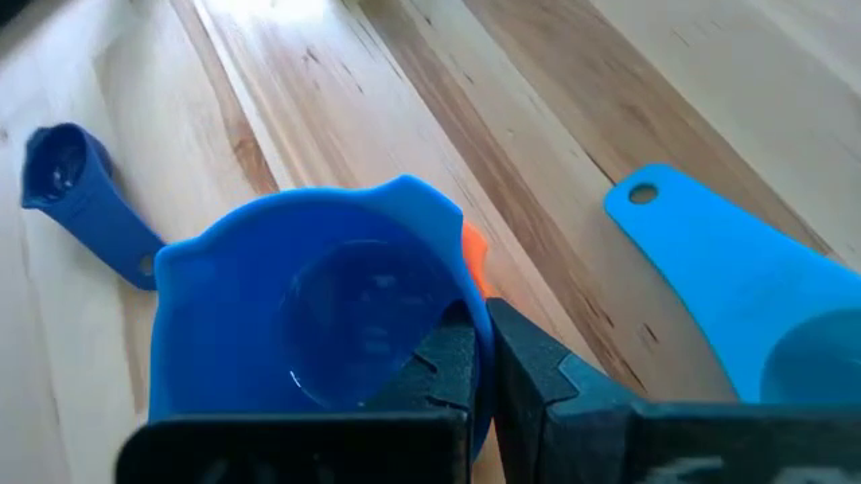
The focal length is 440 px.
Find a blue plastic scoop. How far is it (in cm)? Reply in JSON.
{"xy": [770, 296], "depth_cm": 12.9}
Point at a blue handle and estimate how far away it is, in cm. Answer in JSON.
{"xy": [70, 188], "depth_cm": 25.3}
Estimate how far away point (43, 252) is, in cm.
27.7
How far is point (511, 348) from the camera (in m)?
0.08
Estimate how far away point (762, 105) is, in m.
0.17
